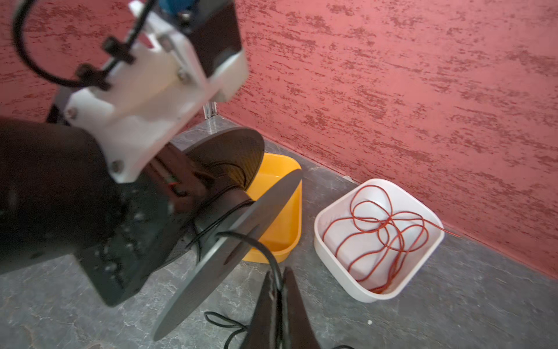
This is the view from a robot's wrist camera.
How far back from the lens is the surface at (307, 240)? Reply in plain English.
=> The camera is separated from the surface at (307, 240) by 41.1 cm.
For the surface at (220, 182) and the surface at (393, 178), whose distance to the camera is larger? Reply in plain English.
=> Comparing how far the surface at (220, 182) and the surface at (393, 178) are from the camera, the farther is the surface at (393, 178).
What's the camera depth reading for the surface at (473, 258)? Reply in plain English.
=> The image puts the surface at (473, 258) at a depth of 40.7 cm.
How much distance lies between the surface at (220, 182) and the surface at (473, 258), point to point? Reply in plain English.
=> A straight line from the surface at (220, 182) to the surface at (473, 258) would be 53.4 cm long.
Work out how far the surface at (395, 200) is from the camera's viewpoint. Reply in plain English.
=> The surface at (395, 200) lies at roughly 44.9 cm from the camera.
